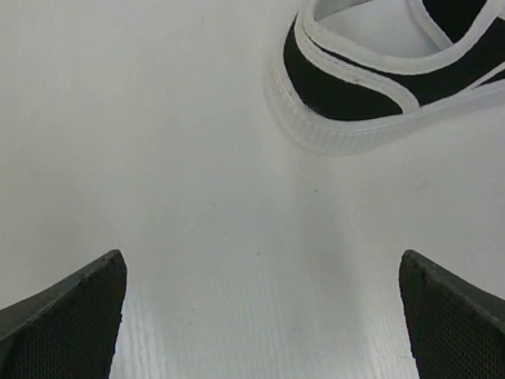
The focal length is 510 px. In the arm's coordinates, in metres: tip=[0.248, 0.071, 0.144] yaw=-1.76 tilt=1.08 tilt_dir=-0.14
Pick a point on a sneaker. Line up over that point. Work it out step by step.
Sneaker: pixel (491, 7)
Going straight down, the gripper lands at: (281, 281)
Error right in the picture ≈ 0.095 m
Error up in the picture ≈ 0.113 m
Picture right, in the arm's axes = (cos(yaw), sin(yaw)) = (cos(-1.76), sin(-1.76)) = (-0.188, -0.982)
Picture up, in the arm's axes = (-sin(yaw), cos(yaw)) = (0.982, -0.188)
Move = error right · picture right + error up · picture up = 0.095 · (-0.188, -0.982) + 0.113 · (0.982, -0.188) = (0.093, -0.115) m
Target = tip + move = (0.248, 0.071) + (0.093, -0.115) = (0.341, -0.044) m
Distance to move = √(0.093² + (-0.115)²) = 0.148 m
Lined up before the move (within 0.02 m)? 0.148 ≥ 0.02, so no
